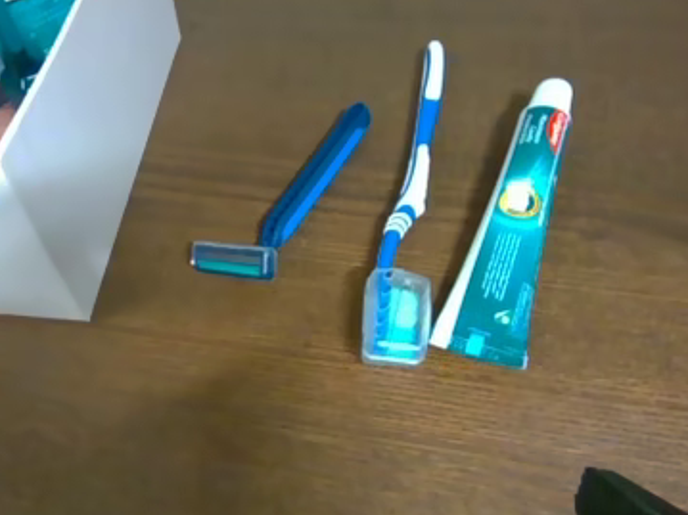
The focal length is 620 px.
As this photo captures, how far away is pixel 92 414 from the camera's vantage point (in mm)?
217

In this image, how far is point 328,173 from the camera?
11.13 inches

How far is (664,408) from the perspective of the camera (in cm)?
23.2

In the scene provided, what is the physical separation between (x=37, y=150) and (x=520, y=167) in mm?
190

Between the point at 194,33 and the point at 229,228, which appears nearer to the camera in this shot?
the point at 229,228

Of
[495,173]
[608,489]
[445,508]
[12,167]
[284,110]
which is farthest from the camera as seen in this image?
[284,110]

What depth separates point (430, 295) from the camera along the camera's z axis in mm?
255

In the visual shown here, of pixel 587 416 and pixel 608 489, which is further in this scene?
pixel 587 416

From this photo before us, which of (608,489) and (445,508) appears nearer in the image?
(608,489)

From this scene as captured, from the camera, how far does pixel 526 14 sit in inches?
14.61

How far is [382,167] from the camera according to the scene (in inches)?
11.68

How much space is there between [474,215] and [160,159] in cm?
14.8

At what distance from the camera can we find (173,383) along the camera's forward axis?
227 mm

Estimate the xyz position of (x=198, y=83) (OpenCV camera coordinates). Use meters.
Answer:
(-0.079, -0.094, 0.331)

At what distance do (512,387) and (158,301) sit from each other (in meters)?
0.14

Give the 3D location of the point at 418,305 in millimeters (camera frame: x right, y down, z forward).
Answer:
(27, 18, 240)

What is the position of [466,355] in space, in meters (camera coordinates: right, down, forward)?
(0.044, 0.037, 0.240)

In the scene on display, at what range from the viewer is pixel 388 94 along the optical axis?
12.90 inches

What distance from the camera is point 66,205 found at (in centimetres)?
21.2

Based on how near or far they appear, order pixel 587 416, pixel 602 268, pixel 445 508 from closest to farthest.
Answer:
1. pixel 445 508
2. pixel 587 416
3. pixel 602 268

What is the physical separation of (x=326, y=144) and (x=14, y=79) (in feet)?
0.50

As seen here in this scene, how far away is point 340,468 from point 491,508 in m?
0.05

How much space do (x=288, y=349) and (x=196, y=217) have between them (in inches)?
3.12
